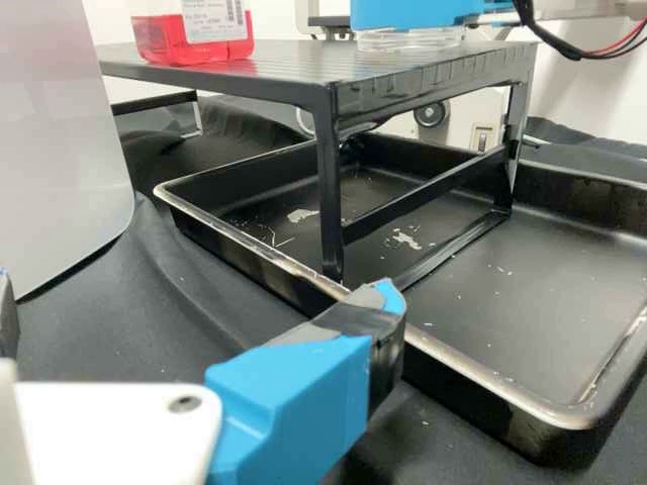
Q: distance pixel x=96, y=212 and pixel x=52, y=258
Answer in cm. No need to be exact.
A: 5
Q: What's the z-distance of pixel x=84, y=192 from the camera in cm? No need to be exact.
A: 37
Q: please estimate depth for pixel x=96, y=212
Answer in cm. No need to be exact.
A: 38
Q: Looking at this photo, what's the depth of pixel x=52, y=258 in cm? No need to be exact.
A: 35
